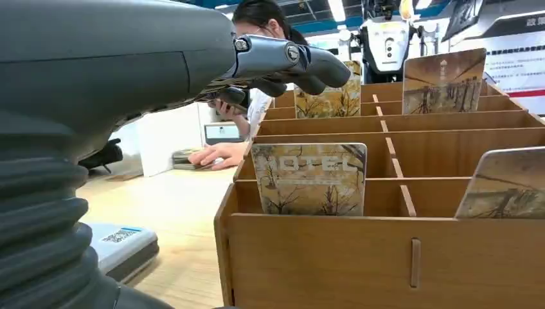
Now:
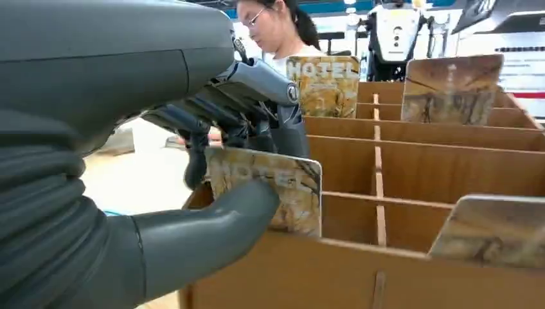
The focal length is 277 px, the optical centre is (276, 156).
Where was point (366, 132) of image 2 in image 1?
[373, 127]
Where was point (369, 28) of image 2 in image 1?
[361, 41]
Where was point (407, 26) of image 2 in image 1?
[398, 37]
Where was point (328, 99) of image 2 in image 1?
[334, 101]
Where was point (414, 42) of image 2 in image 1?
[406, 51]
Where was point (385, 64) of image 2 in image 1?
[380, 74]
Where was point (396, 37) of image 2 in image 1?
[388, 48]
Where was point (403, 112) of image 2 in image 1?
[403, 106]
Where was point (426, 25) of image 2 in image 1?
[416, 34]
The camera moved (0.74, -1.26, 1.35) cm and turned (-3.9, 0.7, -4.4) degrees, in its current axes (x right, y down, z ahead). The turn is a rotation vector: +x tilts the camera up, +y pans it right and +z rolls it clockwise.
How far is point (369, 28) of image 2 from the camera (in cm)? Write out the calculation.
Match in image 1: (361, 41)
Lens distortion: small
Without the rotation = (361, 41) rotated by (3.9, -0.7, 4.4) degrees = (369, 26)
Disparity in y = 26 - 28 = -2 px, too small to triangulate
Estimated depth ~ 197.9 cm
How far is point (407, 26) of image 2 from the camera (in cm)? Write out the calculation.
Match in image 1: (398, 37)
Lens distortion: small
Without the rotation = (398, 37) rotated by (3.9, -0.7, 4.4) degrees = (407, 25)
Disparity in y = 25 - 26 = -1 px, too small to triangulate
Estimated depth ~ 184.7 cm
